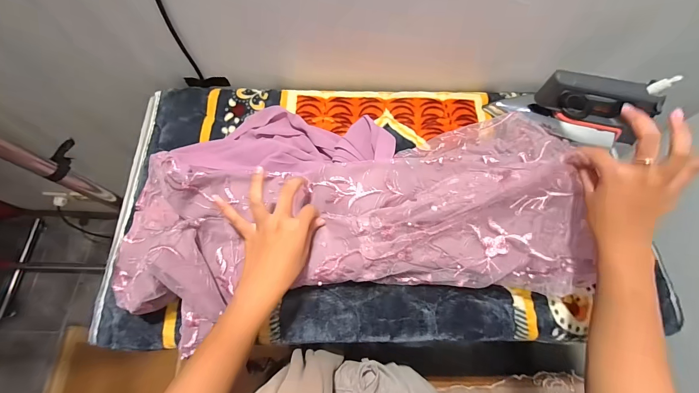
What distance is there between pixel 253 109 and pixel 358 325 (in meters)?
0.38

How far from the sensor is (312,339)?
40.9 cm

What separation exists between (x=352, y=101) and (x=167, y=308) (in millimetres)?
418

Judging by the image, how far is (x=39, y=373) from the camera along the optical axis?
132.9 centimetres

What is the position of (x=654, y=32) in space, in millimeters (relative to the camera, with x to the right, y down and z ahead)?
(564, -303, 571)

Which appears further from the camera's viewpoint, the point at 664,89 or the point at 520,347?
the point at 520,347

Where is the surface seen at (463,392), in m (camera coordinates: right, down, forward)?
(0.291, 0.499, 0.786)

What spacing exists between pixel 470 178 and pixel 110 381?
1617 mm

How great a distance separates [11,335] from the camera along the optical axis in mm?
1287

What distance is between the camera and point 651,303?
1.001 ft

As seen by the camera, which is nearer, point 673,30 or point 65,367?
point 673,30

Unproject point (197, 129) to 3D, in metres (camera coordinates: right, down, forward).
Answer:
(-0.248, -0.109, 0.505)

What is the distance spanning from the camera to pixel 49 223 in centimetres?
144.8

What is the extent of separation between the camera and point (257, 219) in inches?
13.86

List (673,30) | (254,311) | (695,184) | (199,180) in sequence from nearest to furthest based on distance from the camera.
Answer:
1. (254,311)
2. (199,180)
3. (695,184)
4. (673,30)

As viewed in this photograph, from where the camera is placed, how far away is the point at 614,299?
0.32 meters

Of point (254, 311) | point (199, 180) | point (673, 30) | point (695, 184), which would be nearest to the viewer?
point (254, 311)

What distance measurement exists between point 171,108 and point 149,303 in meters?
0.32

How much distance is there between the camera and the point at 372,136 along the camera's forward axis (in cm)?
47.2

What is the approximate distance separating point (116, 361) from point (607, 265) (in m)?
1.68

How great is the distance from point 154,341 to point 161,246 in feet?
0.53

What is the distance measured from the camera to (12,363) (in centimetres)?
128.9

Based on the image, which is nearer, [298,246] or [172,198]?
[298,246]
